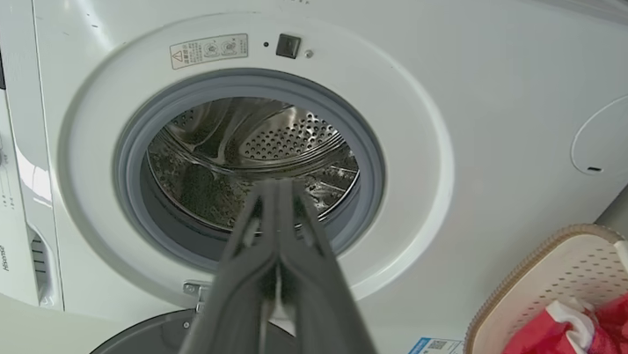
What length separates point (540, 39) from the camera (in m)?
0.433

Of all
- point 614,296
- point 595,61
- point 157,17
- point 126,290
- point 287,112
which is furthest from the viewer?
point 287,112

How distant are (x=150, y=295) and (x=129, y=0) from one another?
0.442 m

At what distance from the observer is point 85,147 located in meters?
0.484

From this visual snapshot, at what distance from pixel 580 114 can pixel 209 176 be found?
2.135 feet

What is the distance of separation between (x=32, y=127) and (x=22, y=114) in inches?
0.69

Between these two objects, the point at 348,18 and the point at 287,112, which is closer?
the point at 348,18

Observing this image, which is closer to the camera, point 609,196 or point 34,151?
point 34,151

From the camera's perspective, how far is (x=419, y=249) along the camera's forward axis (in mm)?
613

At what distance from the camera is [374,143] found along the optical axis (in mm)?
520

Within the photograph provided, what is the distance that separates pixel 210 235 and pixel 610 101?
1.762 feet

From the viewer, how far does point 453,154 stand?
0.510m

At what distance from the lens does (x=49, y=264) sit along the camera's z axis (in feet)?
1.933

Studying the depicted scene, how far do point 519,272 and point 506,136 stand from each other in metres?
0.174

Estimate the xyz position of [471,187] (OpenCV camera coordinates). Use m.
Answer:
(0.188, 0.011, 0.544)

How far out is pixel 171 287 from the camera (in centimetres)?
66.1

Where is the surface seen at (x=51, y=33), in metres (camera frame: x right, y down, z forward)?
(-0.249, -0.137, 0.386)

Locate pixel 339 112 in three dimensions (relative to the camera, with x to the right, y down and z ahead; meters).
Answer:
(0.027, -0.072, 0.484)

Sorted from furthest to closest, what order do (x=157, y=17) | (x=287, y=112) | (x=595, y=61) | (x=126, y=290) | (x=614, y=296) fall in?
(x=287, y=112) > (x=126, y=290) > (x=614, y=296) > (x=595, y=61) > (x=157, y=17)

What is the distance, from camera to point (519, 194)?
0.558 meters

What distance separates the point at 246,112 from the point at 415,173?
44.8 cm

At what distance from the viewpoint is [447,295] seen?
2.228 ft

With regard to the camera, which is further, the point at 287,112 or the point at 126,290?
the point at 287,112
